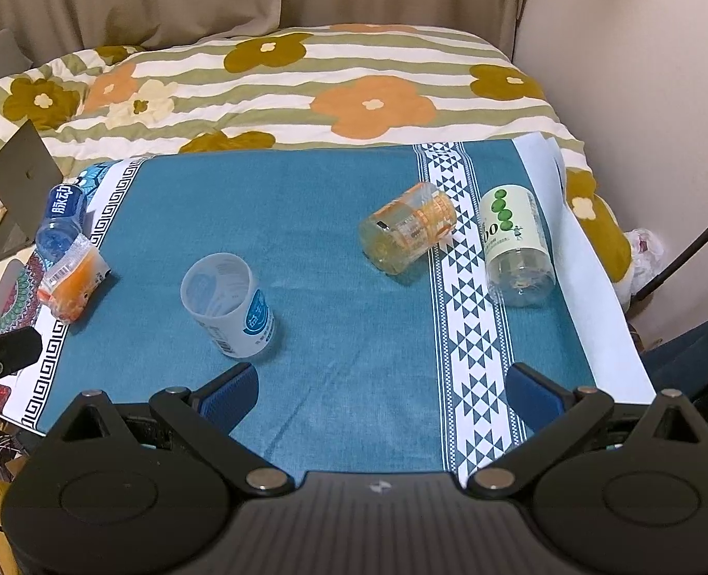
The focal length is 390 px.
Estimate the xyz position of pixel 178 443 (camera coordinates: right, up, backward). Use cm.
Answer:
(-3.8, -3.3, -7.2)

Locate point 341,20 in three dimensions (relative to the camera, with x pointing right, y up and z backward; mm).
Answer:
(-65, 1014, -1221)

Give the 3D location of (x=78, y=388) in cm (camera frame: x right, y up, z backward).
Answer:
(-27.8, -10.2, -30.6)

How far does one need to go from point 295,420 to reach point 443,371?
0.13 m

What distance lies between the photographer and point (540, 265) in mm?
312

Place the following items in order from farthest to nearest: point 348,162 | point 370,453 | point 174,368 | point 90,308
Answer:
point 348,162, point 90,308, point 174,368, point 370,453

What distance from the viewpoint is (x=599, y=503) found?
4.4 centimetres

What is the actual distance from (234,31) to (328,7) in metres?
0.36

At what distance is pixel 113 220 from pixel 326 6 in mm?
1239

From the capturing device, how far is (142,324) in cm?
34.6

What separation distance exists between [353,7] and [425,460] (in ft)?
4.88

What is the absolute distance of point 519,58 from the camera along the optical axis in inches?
45.75

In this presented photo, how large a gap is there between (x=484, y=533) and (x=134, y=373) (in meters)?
0.36

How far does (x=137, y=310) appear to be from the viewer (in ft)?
1.16

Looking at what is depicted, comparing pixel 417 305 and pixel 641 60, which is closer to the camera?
pixel 417 305

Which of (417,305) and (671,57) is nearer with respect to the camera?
(417,305)

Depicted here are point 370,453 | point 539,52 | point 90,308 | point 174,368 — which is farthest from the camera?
point 539,52

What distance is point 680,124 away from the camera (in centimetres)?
52.9

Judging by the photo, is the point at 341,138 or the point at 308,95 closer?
the point at 341,138

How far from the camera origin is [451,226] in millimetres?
362

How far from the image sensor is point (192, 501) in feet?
0.16

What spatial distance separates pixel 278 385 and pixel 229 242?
169 millimetres

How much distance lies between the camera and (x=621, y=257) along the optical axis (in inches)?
21.76
